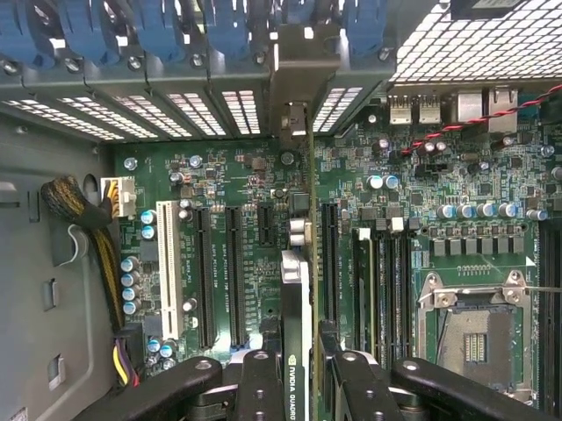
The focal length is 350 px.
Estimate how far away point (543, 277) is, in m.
0.22
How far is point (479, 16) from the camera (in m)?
0.10
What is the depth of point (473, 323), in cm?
22.6
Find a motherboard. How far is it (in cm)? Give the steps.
Location: (426, 232)
Edges: (121, 241), (539, 259)
Size in the image = √((539 - 121)² + (259 - 241)²) = 418 px
Actual size ≈ 27.6 cm
Distance from the camera = focal length · actual size / size in the image = 350 · 27.6 / 418 = 23.1 cm
